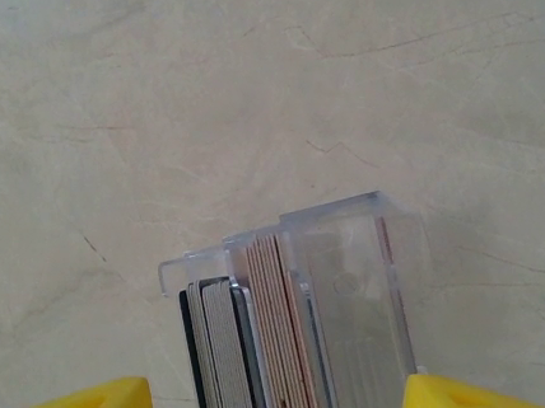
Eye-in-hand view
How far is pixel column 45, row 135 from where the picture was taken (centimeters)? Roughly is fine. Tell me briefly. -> Pixel column 45, row 135 has a depth from the camera of 26 cm.
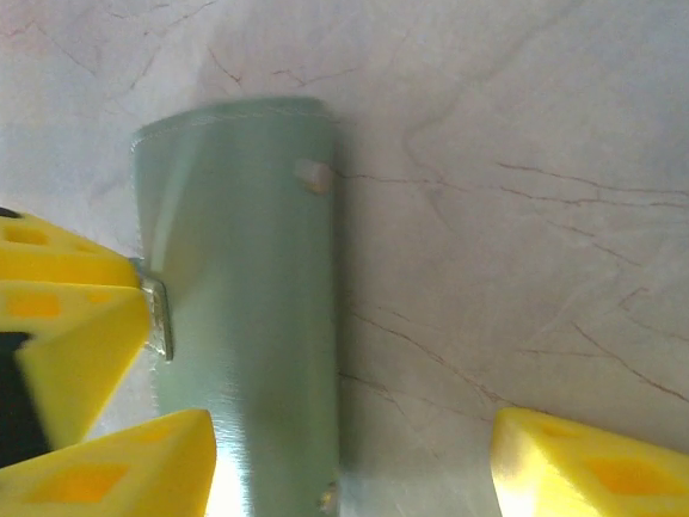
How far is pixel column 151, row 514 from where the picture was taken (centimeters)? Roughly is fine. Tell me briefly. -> Pixel column 151, row 514 has a depth from the camera of 7 cm.
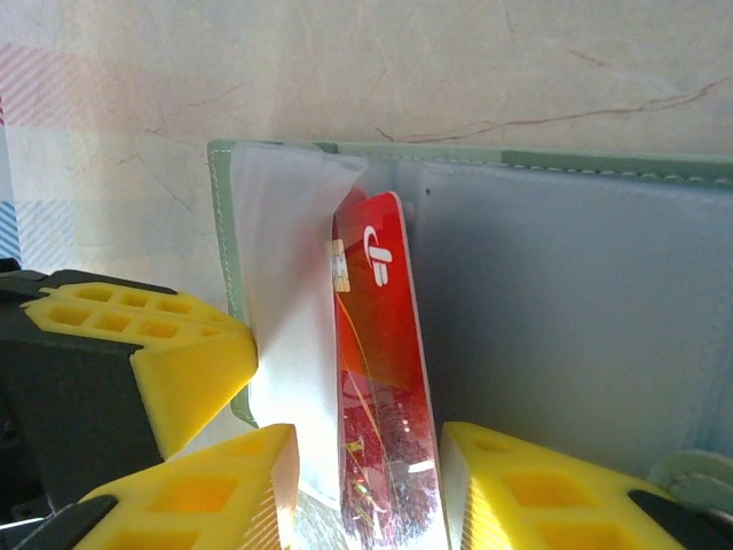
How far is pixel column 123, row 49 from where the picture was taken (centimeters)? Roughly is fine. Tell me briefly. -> Pixel column 123, row 49 has a depth from the camera of 22 cm.
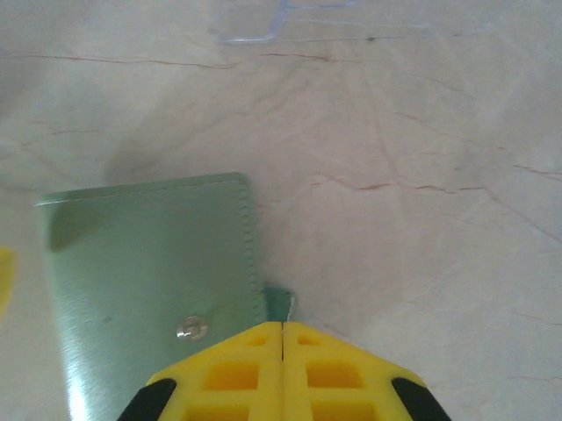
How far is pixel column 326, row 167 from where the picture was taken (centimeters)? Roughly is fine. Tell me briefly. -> Pixel column 326, row 167 has a depth from the camera of 14 cm.
